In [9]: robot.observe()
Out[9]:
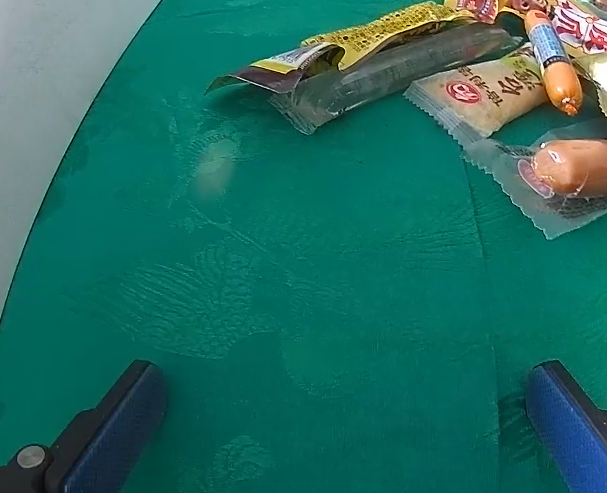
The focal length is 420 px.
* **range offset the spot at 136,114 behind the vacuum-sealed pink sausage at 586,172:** 5 cm
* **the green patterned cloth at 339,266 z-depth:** 12 cm
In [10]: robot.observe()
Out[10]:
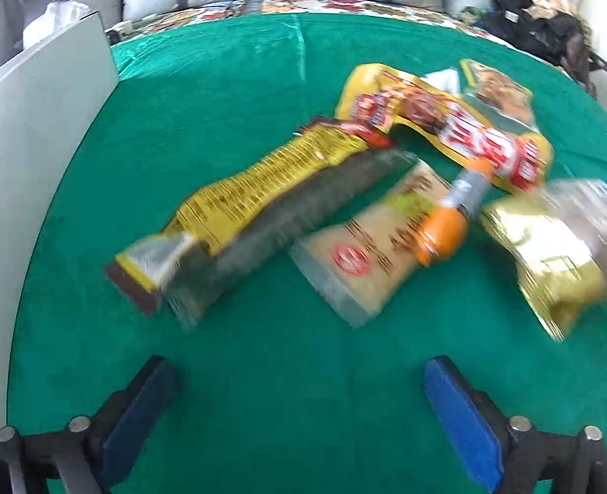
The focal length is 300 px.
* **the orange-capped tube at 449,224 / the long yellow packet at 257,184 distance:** 8 cm
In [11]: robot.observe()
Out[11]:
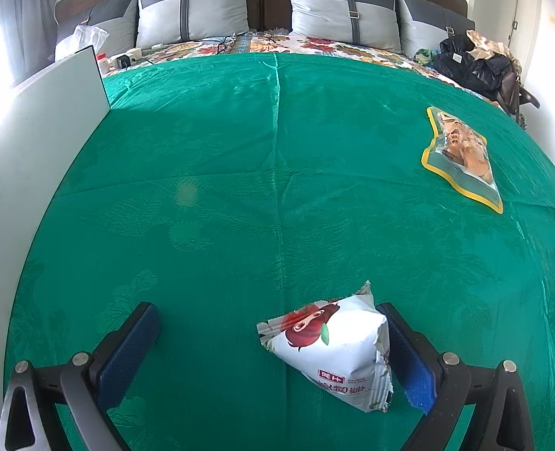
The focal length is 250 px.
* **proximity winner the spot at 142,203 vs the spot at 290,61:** The spot at 142,203
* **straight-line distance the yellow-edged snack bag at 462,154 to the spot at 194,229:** 23 cm
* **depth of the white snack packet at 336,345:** 7 cm
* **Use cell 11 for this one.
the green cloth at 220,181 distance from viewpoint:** 16 cm
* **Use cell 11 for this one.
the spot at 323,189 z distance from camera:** 16 cm
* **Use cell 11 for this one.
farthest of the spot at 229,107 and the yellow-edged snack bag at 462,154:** The spot at 229,107
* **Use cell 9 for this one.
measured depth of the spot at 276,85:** 15 cm
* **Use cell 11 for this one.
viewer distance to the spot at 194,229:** 13 cm
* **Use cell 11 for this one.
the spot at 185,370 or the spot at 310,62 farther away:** The spot at 310,62
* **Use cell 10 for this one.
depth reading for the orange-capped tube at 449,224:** 12 cm
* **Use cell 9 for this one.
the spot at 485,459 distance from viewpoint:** 8 cm
